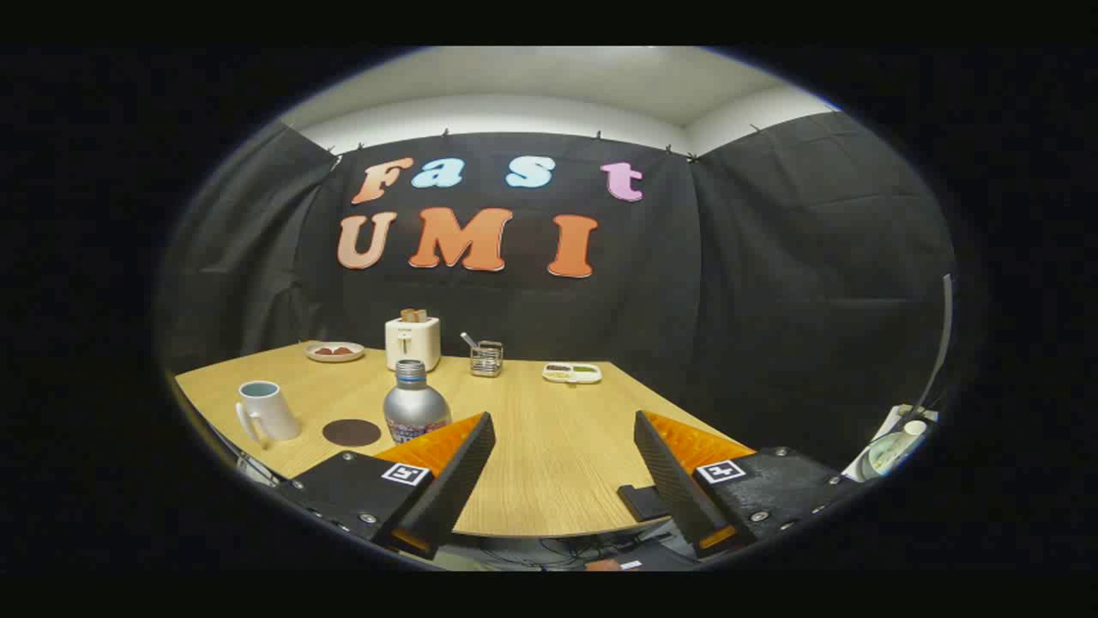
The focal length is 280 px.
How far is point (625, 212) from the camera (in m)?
0.955
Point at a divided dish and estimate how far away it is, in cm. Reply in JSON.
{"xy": [572, 372], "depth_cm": 78.2}
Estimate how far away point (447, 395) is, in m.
0.570
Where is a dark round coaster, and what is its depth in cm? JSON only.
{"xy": [351, 433], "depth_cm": 29.7}
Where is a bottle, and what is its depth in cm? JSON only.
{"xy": [416, 402], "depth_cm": 21.5}
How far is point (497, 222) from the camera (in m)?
0.945
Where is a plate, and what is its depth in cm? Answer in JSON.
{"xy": [335, 352], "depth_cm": 71.0}
